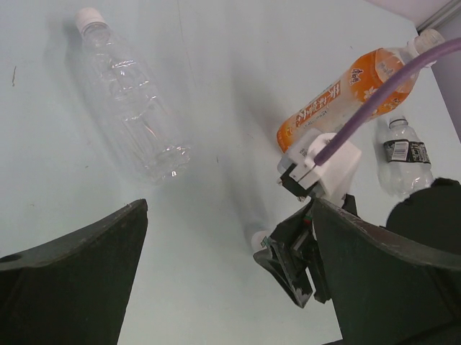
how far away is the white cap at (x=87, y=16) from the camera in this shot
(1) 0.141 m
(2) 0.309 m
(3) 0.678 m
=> 2
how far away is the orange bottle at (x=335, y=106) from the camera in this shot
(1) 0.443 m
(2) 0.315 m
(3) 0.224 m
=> 2
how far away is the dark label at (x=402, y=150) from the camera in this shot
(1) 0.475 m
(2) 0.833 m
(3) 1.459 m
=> 1
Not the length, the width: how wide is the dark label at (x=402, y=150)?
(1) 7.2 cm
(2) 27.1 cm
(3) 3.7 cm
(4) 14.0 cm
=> 3
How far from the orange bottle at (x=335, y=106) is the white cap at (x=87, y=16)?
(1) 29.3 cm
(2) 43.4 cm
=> 1
